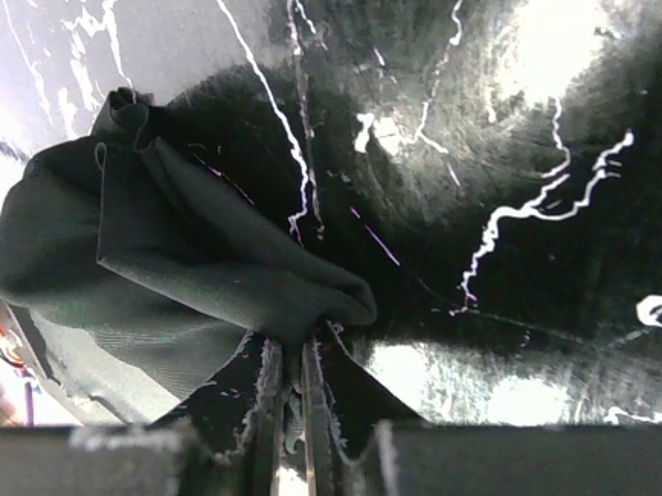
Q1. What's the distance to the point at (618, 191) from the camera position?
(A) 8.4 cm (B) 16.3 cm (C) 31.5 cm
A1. A

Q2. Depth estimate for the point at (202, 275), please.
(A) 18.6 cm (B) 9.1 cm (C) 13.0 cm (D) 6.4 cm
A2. C

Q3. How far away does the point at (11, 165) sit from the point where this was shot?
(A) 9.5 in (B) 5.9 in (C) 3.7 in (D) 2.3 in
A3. A

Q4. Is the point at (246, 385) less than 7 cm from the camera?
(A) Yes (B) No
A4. B

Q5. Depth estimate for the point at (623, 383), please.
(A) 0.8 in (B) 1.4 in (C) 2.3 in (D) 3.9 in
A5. D

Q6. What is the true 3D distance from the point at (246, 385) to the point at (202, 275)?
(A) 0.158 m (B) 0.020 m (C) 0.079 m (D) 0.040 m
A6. D

